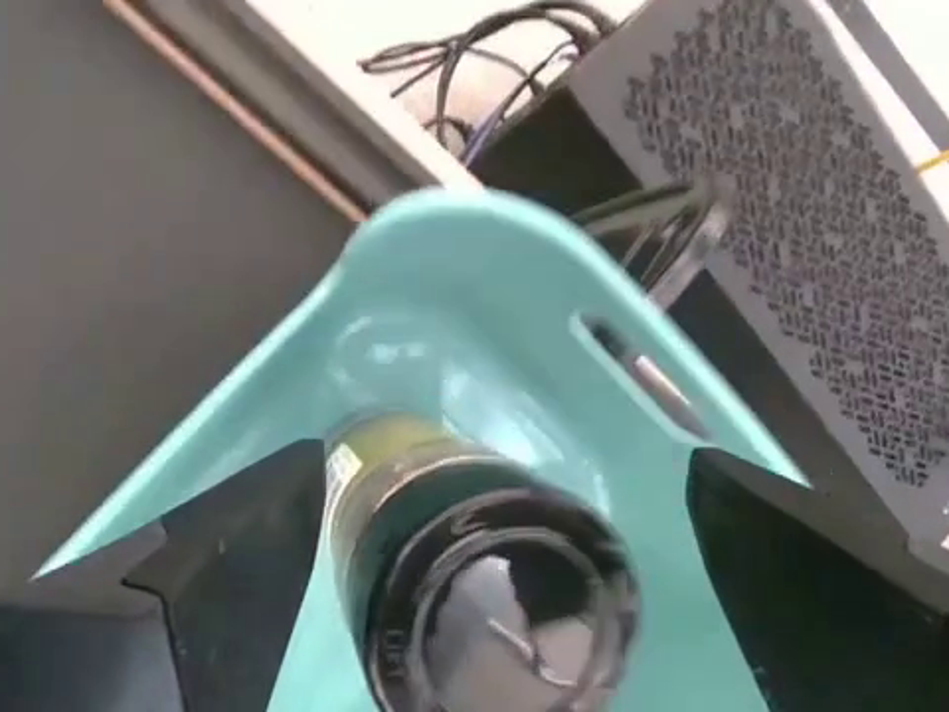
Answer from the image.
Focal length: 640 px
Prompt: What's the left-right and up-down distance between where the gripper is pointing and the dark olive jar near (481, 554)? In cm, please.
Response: 0.7 left, 0.4 down

